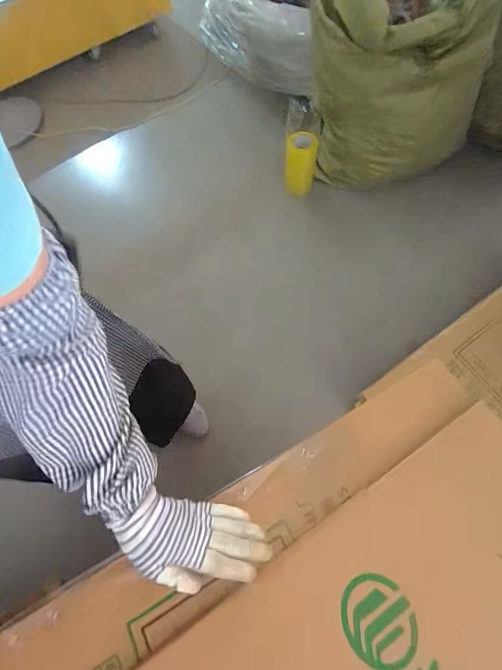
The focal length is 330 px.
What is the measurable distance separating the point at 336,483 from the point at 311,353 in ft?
3.245

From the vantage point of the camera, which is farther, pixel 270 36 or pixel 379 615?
pixel 270 36

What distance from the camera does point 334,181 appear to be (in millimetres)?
1538

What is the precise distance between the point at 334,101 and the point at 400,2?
33.1 centimetres

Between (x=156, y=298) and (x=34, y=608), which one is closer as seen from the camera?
(x=34, y=608)

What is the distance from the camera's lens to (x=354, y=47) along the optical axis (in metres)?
1.045

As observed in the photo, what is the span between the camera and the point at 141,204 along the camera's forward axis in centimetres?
211.8

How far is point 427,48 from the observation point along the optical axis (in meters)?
1.020

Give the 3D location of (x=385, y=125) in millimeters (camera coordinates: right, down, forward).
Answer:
(529, -829, 1264)

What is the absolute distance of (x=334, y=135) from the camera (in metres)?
1.384

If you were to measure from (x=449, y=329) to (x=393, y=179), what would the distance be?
709 mm

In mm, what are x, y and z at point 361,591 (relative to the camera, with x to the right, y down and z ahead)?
(136, 316, 435)

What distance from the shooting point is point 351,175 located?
1482 millimetres

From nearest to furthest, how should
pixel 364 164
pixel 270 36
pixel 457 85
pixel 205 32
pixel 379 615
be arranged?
pixel 379 615, pixel 457 85, pixel 364 164, pixel 270 36, pixel 205 32

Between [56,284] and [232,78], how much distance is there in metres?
2.061

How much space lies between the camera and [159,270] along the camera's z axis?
134.0 cm

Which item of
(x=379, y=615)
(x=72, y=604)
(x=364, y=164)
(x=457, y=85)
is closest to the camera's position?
(x=379, y=615)

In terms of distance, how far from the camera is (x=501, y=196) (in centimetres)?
151.7

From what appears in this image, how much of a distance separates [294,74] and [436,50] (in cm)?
76.1

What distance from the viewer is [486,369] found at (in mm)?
1136

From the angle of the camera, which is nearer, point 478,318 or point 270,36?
point 478,318

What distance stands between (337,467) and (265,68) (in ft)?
6.788

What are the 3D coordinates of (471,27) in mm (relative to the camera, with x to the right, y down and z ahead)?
(674, -941, 956)
